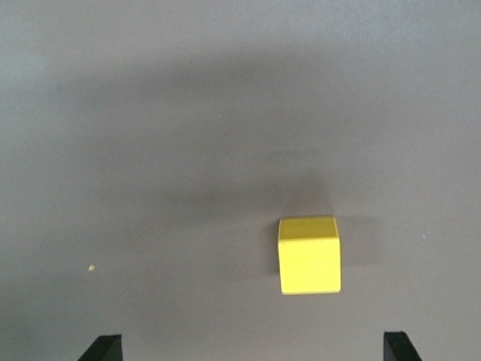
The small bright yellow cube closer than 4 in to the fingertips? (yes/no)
no
